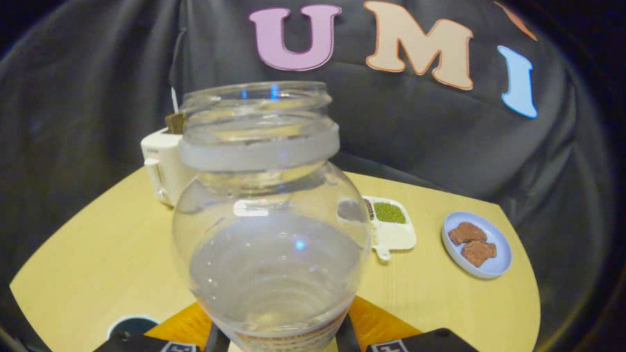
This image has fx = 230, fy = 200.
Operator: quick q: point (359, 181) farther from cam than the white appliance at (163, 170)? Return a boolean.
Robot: True
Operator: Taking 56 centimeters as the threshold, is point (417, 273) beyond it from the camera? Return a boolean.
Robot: False
